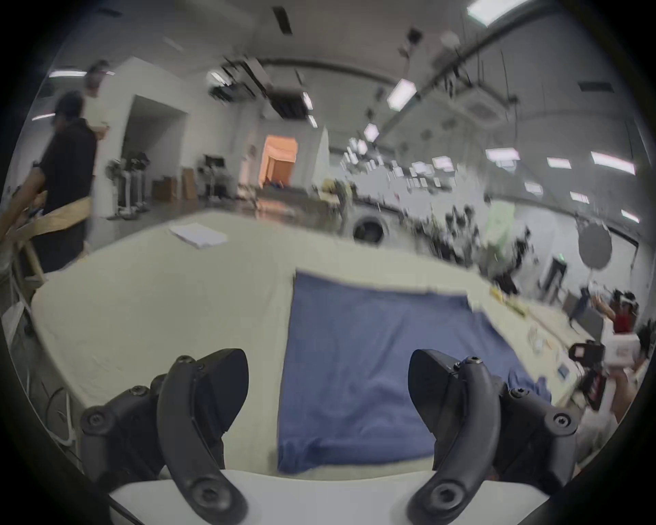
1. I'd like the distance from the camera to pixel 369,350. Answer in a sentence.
From the viewpoint of this photo, pixel 369,350 is 352 mm away.
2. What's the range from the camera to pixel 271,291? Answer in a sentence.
Along the camera's viewing axis, pixel 271,291 is 453 mm out.
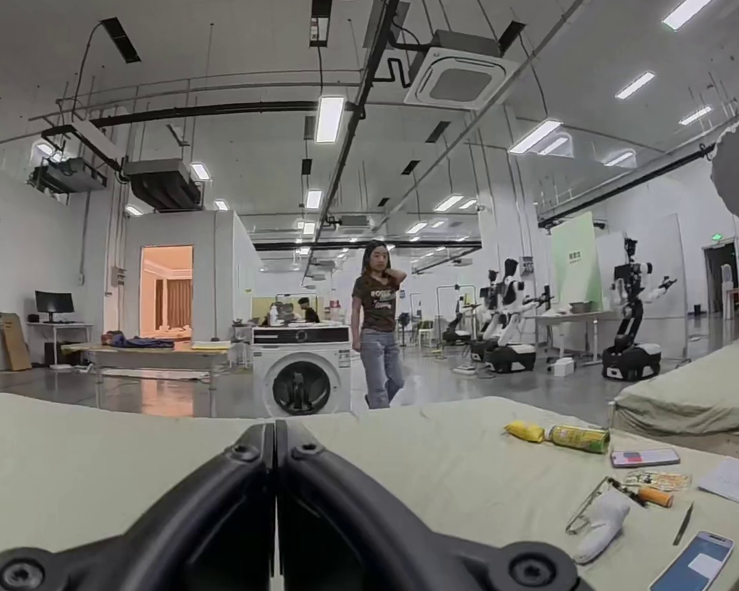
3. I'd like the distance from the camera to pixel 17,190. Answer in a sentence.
From the viewpoint of this photo, pixel 17,190 is 3616 mm away.
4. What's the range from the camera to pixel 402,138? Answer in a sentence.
Along the camera's viewing axis, pixel 402,138 is 8758 mm out.
